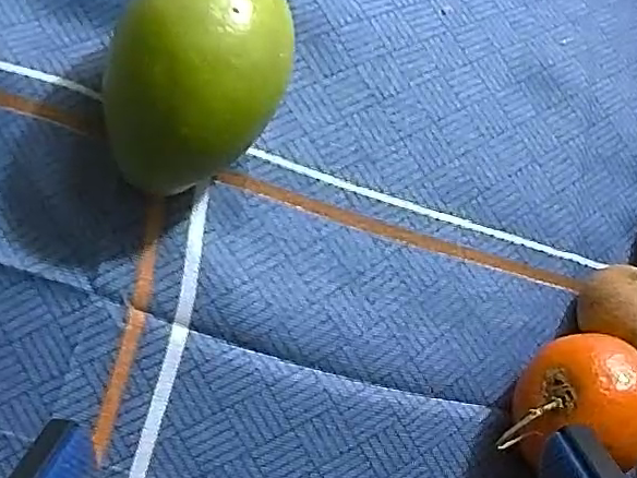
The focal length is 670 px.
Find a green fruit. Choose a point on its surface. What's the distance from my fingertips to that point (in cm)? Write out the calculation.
Where the fingertips would meet: at (311, 417), depth ~ 13.1 cm
Green fruit: at (199, 68), depth ~ 12.0 cm
Ahead = object depth - fingertip depth = 12.0 - 13.1 = -1.1 cm
Right of the fingertips ~ -2.1 cm
Down from the fingertips ~ -6.7 cm
Distance = sqrt(ahead**2 + right**2 + down**2) = sqrt((-1.1)**2 + (-2.1)**2 + (-6.7)**2) = 7.1 cm
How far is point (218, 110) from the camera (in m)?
0.124
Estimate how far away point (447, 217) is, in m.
0.165
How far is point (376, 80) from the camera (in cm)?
16.6
